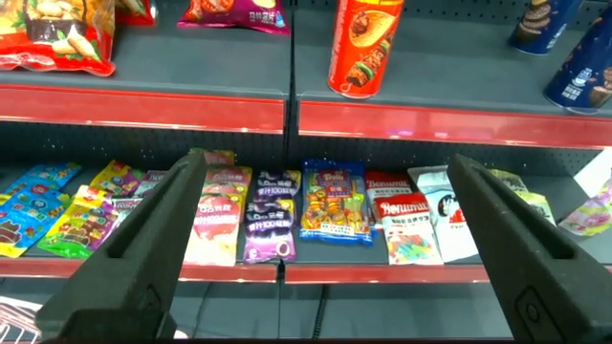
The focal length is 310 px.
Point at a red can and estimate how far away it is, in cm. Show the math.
Pixel: (366, 17)
Edges: (334, 43), (389, 50)
Size in pixels = √((389 − 334)² + (50 − 43)²) = 55 px
Real size ≈ 6.1 cm
Distance from the camera = focal length × real size / size in pixels = 310 × 6.1 / 55 = 34.4 cm
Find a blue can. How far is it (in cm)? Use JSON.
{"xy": [540, 27], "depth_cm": 48.7}
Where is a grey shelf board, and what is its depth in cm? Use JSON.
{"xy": [230, 62], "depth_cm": 40.3}
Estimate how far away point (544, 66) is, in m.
0.467
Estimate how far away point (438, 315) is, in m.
1.027
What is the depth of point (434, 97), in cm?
36.6
